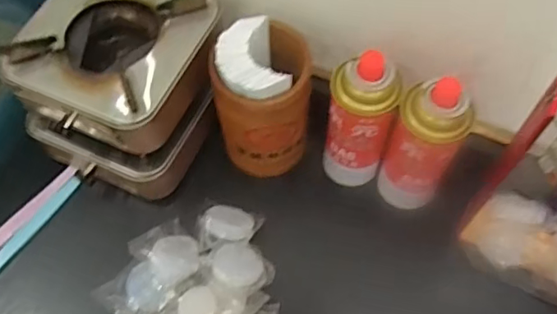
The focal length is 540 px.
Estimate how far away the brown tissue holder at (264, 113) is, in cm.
57.4
